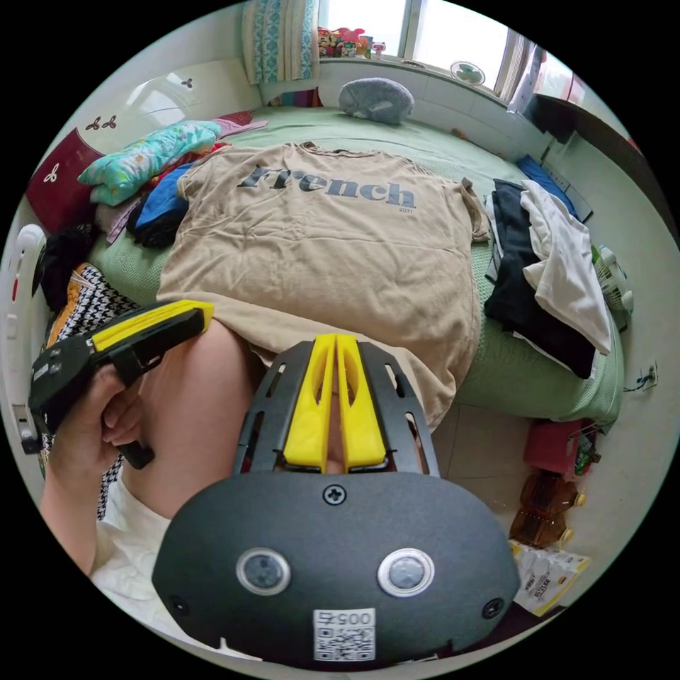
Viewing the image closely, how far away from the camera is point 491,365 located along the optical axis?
24.9cm

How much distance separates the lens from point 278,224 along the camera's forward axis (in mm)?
302

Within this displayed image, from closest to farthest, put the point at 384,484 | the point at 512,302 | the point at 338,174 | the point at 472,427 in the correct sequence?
the point at 384,484 < the point at 512,302 < the point at 338,174 < the point at 472,427

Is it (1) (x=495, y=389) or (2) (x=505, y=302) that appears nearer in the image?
(2) (x=505, y=302)

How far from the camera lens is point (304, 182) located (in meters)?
0.333

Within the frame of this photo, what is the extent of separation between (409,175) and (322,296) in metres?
0.422

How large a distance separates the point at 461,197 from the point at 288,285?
431 mm

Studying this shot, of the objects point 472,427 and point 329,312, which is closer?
point 329,312

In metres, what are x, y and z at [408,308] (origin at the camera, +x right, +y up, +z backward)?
(0.091, 0.049, -0.259)

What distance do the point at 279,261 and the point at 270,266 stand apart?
0.016m

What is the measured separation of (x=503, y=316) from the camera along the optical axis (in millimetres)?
216

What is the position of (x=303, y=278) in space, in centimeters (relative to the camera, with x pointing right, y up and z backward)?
(-5.5, 9.4, -27.1)

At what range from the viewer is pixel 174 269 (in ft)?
0.937

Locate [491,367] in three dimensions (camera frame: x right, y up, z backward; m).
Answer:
(0.228, -0.036, -0.250)

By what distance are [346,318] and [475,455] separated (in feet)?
2.690

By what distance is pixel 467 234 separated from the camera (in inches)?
11.42

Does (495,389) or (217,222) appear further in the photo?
(217,222)

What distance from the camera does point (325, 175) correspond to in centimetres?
35.2

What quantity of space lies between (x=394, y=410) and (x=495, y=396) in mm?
315

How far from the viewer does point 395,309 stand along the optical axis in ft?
0.851

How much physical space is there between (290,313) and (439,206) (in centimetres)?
37.2

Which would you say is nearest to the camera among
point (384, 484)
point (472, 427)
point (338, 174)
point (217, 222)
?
point (384, 484)

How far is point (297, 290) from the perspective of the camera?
0.883ft
